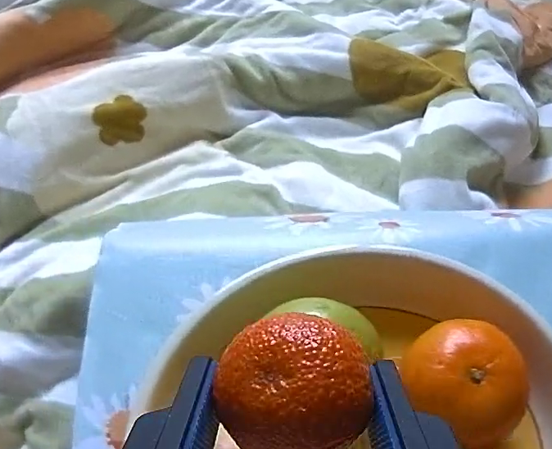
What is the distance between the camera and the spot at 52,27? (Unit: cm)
62.2 cm
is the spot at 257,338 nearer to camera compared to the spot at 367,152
Yes
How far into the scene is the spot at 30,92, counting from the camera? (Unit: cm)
58.1 cm
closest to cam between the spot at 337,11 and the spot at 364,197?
The spot at 364,197
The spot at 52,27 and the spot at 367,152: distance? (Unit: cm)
46.4 cm
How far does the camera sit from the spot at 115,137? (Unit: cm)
57.3 cm
